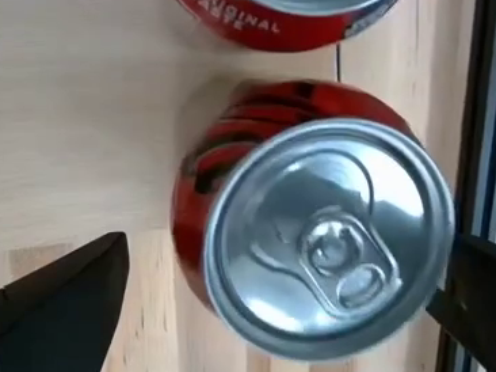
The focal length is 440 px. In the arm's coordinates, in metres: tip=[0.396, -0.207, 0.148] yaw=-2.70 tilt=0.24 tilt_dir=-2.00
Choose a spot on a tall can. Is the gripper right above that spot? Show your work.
Tall can: at (313, 208)
Spot straight below the gripper: (303, 250)
Gap right in the picture ≈ -0.003 m
Gap up in the picture ≈ 0.016 m
Picture right, in the arm's axes = (cos(yaw), sin(yaw)) = (cos(-2.70), sin(-2.70)) = (-0.904, -0.427)
Picture up, in the arm's axes = (-sin(yaw), cos(yaw)) = (0.427, -0.904)
Move = gap right * picture right + gap up * picture up = -0.003 * (-0.904, -0.427) + 0.016 * (0.427, -0.904) = (0.010, -0.013) m
Target = tip + move = (0.396, -0.207) + (0.010, -0.013) = (0.406, -0.220) m
Length of the move = sqrt(0.010^2 + (-0.013)^2) = 0.016 m
Lined up (within 0.02 m)? 0.016 < 0.02, so yes
